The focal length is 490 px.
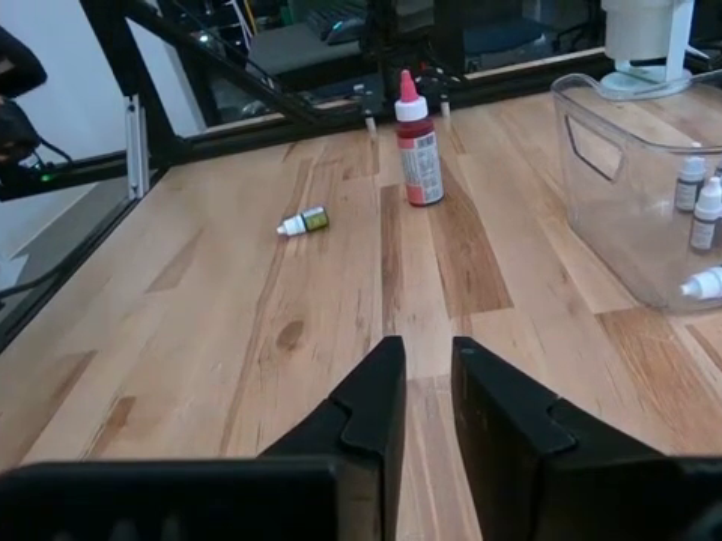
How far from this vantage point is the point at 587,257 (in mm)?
342

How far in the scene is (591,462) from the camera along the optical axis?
54mm

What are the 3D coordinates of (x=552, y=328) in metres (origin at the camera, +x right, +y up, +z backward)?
(0.117, -0.035, -0.292)

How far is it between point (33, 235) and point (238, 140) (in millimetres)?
2453

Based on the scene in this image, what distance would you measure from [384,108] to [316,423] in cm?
67.4

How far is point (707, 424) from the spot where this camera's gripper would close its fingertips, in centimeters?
19.1

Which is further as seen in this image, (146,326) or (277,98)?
(277,98)

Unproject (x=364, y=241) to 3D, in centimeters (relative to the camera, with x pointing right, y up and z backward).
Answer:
(0.4, 2.6, -43.1)

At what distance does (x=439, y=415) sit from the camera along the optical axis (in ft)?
0.84

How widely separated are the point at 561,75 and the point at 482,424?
0.74 m

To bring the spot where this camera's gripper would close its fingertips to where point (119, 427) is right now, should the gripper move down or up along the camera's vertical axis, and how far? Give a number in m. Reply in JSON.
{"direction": "down", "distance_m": 0.078}

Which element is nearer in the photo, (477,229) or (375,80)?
(477,229)

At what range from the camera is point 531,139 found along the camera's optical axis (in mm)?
545

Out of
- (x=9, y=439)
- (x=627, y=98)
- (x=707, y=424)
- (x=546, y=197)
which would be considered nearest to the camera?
(x=707, y=424)

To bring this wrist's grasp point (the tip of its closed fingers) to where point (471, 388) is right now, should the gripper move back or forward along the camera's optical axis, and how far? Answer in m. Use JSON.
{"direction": "back", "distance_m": 0.025}

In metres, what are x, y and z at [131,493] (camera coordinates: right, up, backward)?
(-0.017, -0.016, -0.036)

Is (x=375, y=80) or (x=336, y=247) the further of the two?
(x=375, y=80)

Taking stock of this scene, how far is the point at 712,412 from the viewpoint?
0.22 m

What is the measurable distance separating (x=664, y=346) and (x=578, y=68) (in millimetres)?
569

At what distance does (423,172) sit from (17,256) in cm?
279.9

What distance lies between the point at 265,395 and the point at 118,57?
0.60 meters

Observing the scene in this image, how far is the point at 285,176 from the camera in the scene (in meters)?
0.62

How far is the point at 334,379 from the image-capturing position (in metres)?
0.30

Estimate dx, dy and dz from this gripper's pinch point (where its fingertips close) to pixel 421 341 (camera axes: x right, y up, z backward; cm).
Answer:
(2.4, -2.6, -19.9)

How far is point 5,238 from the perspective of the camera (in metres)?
2.51

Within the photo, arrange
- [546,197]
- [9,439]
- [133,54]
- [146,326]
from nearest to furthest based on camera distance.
[9,439]
[146,326]
[546,197]
[133,54]

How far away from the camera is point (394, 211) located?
0.47 metres
